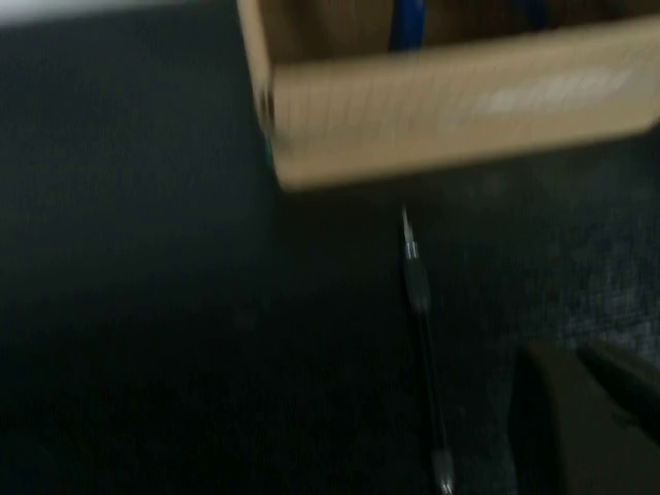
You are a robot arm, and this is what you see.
<question>How far is the surface at (259, 480) away from the surface at (147, 473)? Tell me briefly.</question>
<answer>Roughly 0.051 m in a straight line.</answer>
<question>Measure how far the surface at (152, 230) and the surface at (507, 138) are from each other. Tell me briefly.</question>
<answer>Estimated: 0.183 m.</answer>
<question>How far does the camera sit from the surface at (85, 220)? Tell me briefly.</question>
<answer>0.311 m from the camera.</answer>
<question>Tell me the distance from the viewpoint to the surface at (580, 281). Tell me briefly.</question>
<answer>Estimated at 0.320 m.</answer>
<question>From the viewpoint of this shot, is the surface at (259, 480) under 0.6 m away? (Y/N)</question>
<answer>Y</answer>
<question>Tell me how far into the scene the surface at (507, 138) sits, measured from the camera. Tell me briefly.</question>
<answer>Looks like 0.315 m.</answer>
